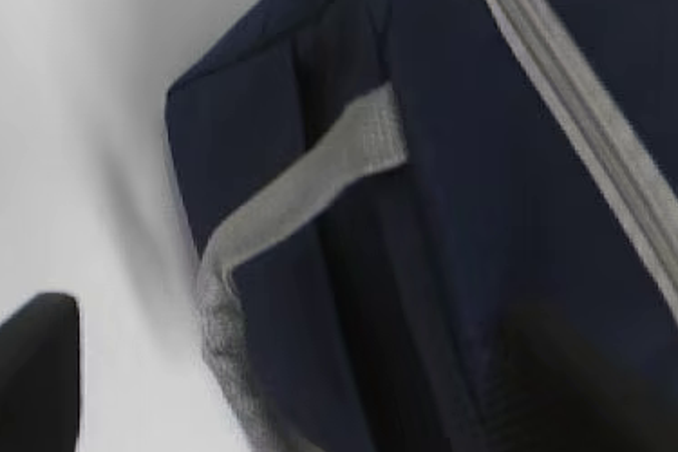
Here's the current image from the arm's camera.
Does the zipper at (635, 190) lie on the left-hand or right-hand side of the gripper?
right

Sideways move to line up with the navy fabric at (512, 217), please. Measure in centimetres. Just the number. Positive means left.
-4.8

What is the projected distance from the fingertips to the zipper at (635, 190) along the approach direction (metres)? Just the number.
0.078

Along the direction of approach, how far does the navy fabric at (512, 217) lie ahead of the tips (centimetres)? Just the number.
7.1

